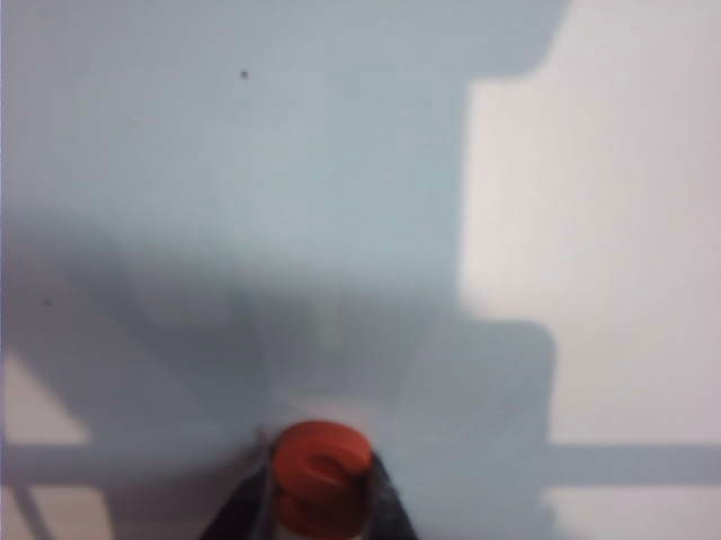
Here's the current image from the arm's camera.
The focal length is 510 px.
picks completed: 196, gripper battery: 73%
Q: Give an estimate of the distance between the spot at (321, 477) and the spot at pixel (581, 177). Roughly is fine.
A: The distance from the spot at (321, 477) to the spot at pixel (581, 177) is 7 cm.
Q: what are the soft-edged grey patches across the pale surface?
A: shadows
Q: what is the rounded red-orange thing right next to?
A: the dark gripper fingers
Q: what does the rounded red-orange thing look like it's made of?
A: it looks like it's made of smooth plastic.
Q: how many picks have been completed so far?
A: 196 picks have been completed so far.
